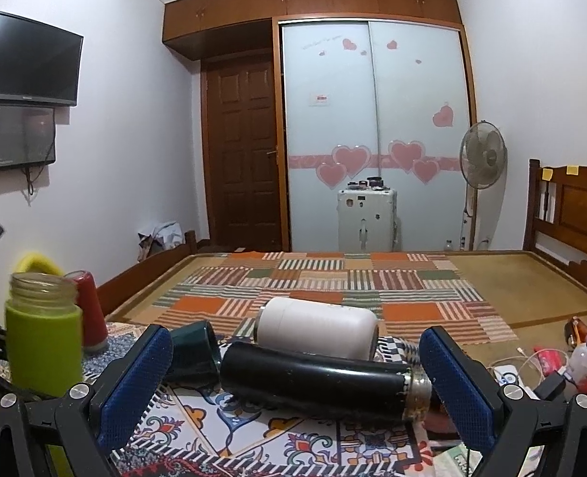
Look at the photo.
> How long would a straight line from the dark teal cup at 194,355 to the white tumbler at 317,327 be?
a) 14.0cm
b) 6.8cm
a)
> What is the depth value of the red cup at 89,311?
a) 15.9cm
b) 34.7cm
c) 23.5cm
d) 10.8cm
b)
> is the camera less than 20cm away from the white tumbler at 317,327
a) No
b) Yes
a)
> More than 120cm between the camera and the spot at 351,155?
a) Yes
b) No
a)
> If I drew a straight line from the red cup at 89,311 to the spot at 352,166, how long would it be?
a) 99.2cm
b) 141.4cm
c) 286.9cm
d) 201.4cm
d)
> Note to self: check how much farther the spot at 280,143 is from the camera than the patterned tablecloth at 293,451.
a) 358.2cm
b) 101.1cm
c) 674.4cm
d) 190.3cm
d)
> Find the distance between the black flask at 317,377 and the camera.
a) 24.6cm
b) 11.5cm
a)
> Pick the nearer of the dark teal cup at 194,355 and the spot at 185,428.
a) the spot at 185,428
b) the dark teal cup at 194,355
a)
